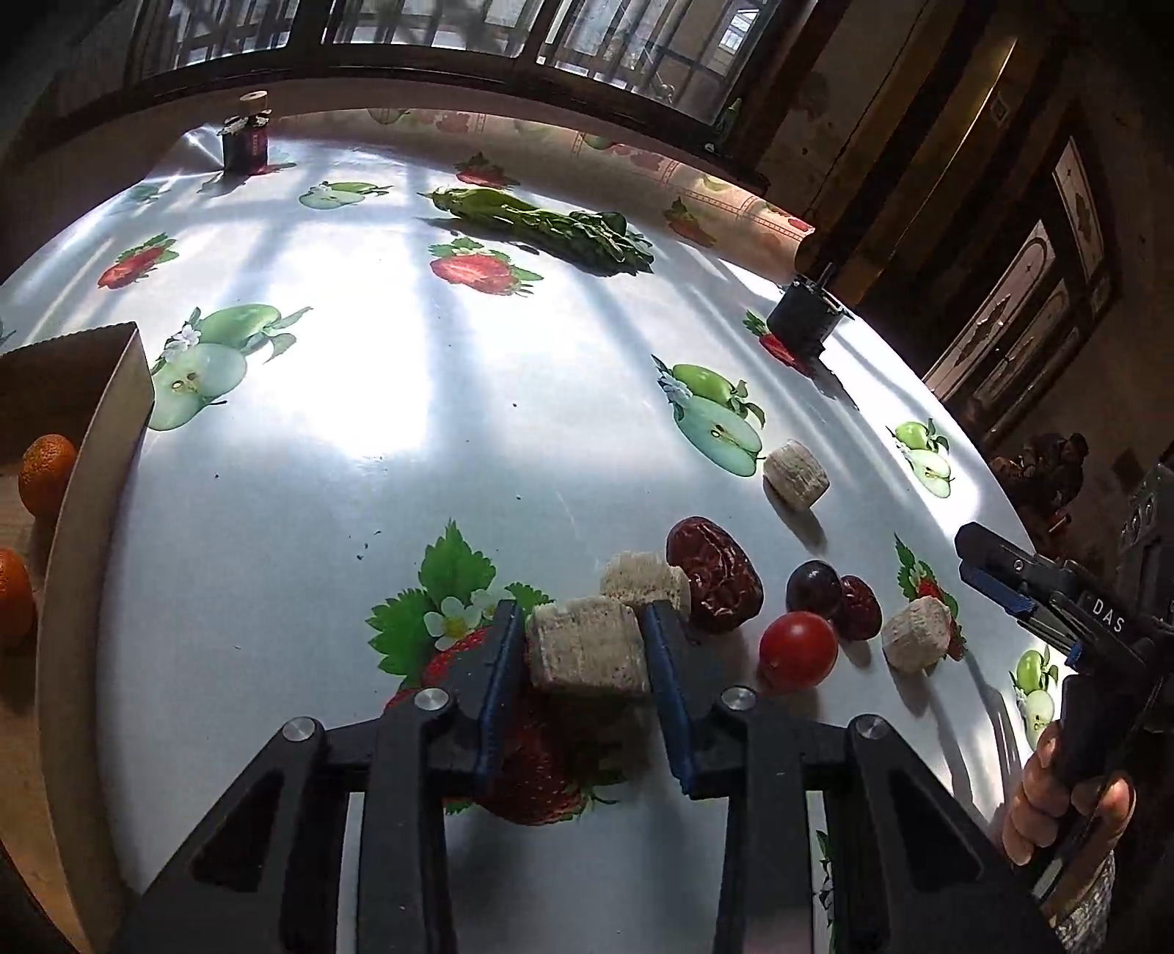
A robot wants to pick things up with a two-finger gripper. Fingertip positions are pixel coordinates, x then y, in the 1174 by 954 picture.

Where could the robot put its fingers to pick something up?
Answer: [[754, 600], [809, 720]]

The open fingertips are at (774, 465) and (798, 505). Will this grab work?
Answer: No

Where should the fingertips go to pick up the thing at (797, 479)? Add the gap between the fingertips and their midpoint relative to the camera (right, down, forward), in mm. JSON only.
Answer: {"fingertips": [[765, 449], [808, 522]], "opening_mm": 47, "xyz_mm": [103, -5, 215]}

